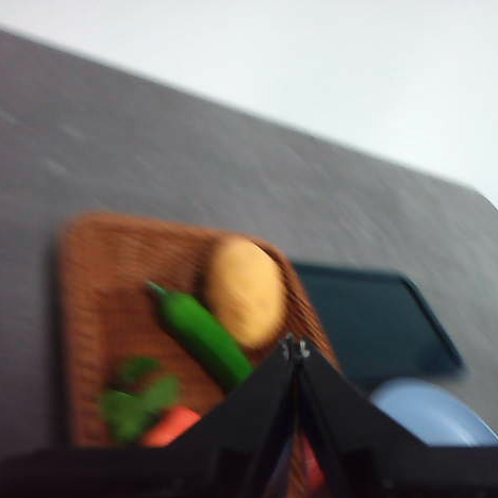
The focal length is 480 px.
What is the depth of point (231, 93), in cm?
76.2
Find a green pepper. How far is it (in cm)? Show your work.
Pixel: (196, 329)
Edge pixels: (182, 343), (212, 316)
Apparent size = sqrt((212 - 182)^2 + (343 - 316)^2) = 40 px
Real size: about 3.0 cm
Distance from the camera = focal length * real size / apparent size = 480 * 3.0 / 40 = 36.0 cm
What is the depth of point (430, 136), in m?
0.972
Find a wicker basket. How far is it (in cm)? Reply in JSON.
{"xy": [111, 252], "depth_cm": 37.3}
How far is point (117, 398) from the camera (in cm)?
27.1
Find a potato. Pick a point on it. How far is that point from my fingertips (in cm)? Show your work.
Where the fingertips would meet: at (295, 353), depth: about 13.3 cm
Potato: at (246, 297), depth: about 37.3 cm
Ahead = object depth - fingertip depth = 37.3 - 13.3 = 24.0 cm
Right of the fingertips: about -3.8 cm
Down from the fingertips: about 0.5 cm
Straight-line distance = sqrt(ahead^2 + right^2 + down^2) = sqrt(24.0^2 + (-3.8)^2 + 0.5^2) = 24.3 cm
